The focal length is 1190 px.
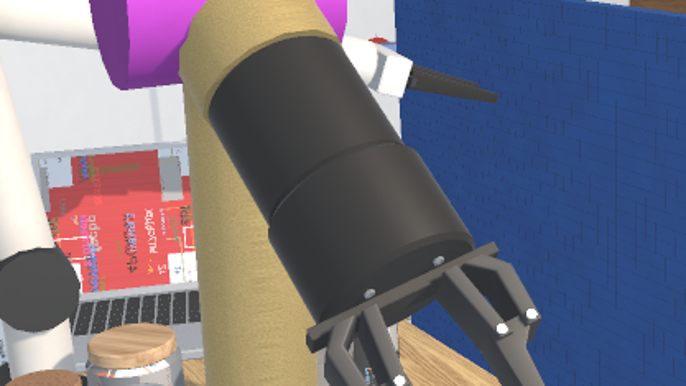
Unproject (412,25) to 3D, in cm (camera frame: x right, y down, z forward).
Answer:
(10.0, -24.2, 171.7)

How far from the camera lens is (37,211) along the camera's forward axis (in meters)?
1.172

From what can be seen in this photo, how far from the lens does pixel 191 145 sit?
0.733 m

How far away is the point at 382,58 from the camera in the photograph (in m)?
1.253

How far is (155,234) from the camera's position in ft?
5.195

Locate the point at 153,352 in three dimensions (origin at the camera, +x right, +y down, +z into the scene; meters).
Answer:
(-0.173, 0.147, 1.123)

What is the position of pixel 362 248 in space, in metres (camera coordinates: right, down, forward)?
(0.008, 0.023, 0.492)

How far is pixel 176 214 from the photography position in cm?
158.9

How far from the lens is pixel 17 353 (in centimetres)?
119.8

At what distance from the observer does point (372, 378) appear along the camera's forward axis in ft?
3.999

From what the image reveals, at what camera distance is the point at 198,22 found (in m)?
0.557

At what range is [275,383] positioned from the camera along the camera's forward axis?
2.537 feet
